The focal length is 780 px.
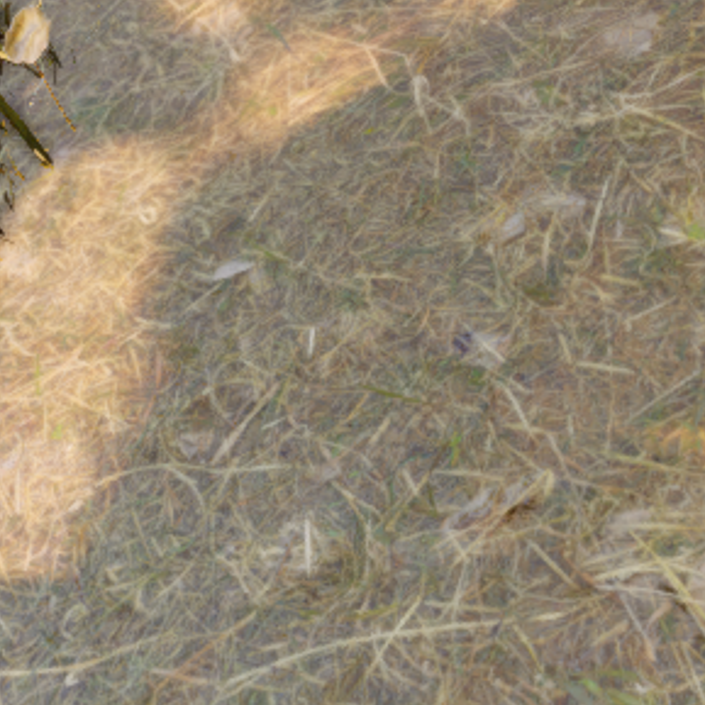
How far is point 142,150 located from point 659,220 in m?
3.09

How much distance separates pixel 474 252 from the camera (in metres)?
3.78

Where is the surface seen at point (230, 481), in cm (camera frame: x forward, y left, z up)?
(341, 54, -59)

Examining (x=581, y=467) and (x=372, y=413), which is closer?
(x=581, y=467)

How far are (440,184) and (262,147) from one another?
3.90 ft

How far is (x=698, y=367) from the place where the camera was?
3.03 metres

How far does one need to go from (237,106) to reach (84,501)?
2.66 m

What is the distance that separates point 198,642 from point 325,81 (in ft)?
11.1

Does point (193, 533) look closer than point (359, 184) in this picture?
Yes

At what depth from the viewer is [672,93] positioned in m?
4.01

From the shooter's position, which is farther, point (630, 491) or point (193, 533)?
point (193, 533)

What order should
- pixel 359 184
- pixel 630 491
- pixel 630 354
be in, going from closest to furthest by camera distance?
pixel 630 491 → pixel 630 354 → pixel 359 184

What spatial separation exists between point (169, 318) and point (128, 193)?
1088 mm

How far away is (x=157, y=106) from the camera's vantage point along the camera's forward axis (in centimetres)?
532

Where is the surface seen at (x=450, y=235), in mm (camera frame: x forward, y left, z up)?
(3902, -467, 517)

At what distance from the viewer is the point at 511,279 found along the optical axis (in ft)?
11.8

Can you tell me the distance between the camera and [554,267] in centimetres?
357

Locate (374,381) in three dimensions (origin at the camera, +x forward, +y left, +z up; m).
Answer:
(3.50, -0.10, -0.16)

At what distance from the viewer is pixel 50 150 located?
5.34m

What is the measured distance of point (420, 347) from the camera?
3.53m

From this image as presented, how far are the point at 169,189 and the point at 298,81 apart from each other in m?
1.02

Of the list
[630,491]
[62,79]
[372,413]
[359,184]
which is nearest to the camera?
[630,491]

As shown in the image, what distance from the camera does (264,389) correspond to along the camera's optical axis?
12.1 feet
